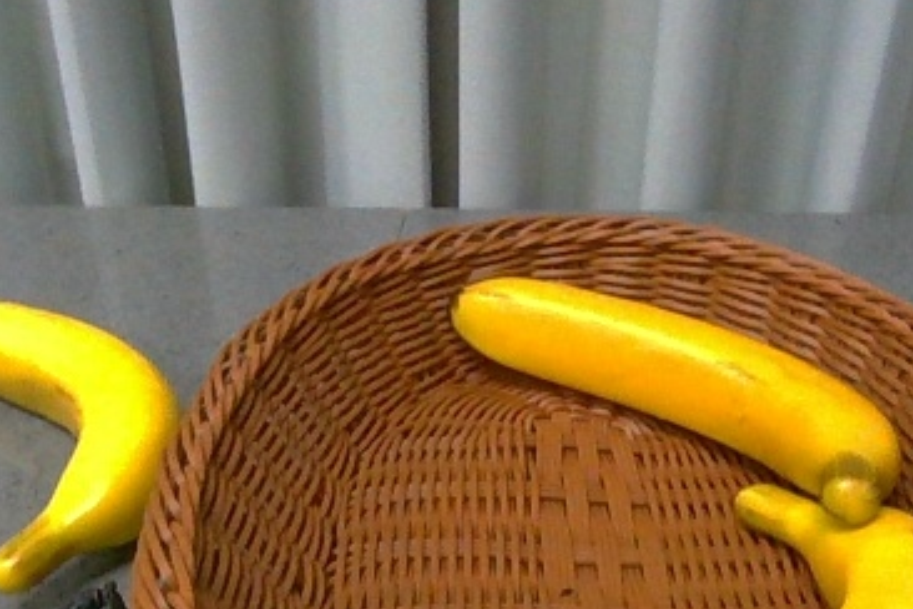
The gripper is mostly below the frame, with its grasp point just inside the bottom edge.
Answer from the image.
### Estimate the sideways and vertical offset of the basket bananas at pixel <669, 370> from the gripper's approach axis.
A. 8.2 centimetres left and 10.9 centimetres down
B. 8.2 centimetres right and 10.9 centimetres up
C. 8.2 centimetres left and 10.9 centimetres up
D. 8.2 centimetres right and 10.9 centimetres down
D. 8.2 centimetres right and 10.9 centimetres down

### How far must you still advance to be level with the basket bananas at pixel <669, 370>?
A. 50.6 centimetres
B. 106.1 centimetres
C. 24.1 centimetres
C. 24.1 centimetres

